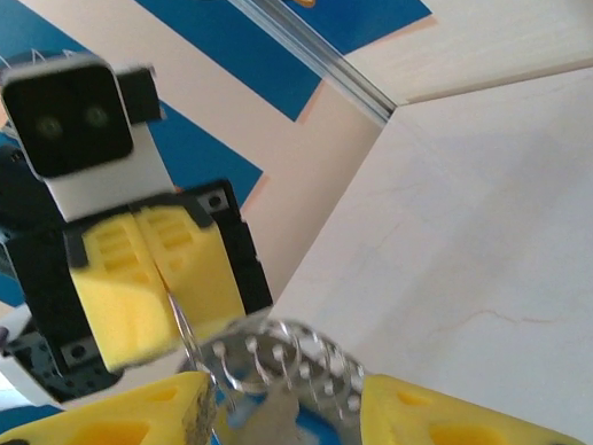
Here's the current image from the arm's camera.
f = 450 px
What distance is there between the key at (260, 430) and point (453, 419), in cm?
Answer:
7.7 cm
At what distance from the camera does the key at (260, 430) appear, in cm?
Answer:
13.2 cm
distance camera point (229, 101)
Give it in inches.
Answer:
31.2 in
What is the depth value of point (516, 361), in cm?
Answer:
37.6 cm
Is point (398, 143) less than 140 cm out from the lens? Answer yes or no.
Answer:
yes
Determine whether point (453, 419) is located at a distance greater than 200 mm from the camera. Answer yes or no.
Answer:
no
